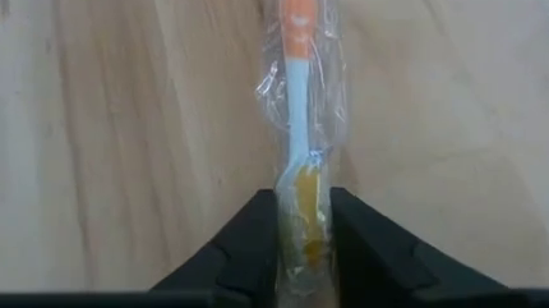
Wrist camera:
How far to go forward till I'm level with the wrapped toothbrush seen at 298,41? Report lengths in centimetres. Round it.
about 3 centimetres
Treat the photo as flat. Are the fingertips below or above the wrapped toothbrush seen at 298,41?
below
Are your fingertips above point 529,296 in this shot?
yes
